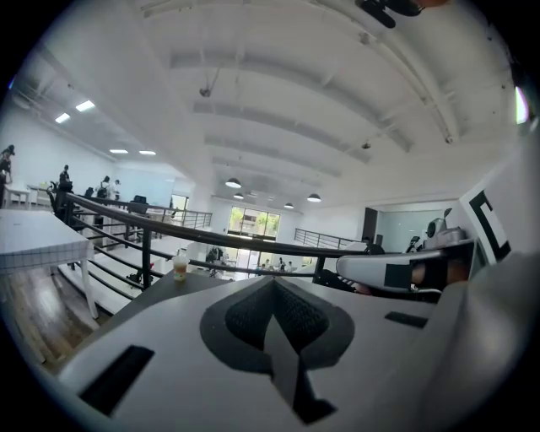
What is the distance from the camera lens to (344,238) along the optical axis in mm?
4622

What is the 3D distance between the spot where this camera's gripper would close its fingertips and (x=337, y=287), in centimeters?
82.1

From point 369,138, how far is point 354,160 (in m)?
1.213

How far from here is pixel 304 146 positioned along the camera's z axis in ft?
12.735

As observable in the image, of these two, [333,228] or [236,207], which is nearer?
[333,228]

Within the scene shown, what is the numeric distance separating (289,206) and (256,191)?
6.782 feet

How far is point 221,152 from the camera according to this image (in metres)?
4.683

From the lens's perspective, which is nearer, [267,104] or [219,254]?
[267,104]

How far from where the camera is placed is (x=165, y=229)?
0.731 meters

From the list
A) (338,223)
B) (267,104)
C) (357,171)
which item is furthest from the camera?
(338,223)

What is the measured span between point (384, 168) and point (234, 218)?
22.892 feet

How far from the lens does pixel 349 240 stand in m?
4.309

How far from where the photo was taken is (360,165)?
3993 millimetres

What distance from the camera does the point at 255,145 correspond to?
432.1cm

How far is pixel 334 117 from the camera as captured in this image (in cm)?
246.7

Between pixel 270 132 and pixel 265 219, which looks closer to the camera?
pixel 270 132

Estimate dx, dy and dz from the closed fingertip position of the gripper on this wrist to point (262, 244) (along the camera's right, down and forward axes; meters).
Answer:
(-0.076, 0.151, 0.772)

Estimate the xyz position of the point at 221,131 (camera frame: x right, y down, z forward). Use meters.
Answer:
(-1.659, -2.739, 3.558)

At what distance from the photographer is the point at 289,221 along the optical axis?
742.0cm

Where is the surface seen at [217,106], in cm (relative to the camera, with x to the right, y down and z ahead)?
(-145.4, -286.3, 260.9)

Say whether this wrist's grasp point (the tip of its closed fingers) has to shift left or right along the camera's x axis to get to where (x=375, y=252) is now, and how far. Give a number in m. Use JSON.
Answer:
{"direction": "right", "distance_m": 0.936}

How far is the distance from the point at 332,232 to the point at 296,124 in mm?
4403

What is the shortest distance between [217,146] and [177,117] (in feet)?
6.305

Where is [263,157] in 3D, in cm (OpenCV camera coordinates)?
(-35.0, -228.3, 476.5)

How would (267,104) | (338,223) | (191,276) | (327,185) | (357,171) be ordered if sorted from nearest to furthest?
(191,276), (267,104), (357,171), (338,223), (327,185)

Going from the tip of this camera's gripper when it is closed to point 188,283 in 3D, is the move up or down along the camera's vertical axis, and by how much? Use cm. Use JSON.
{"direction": "down", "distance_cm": 31.5}

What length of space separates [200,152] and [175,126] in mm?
1759
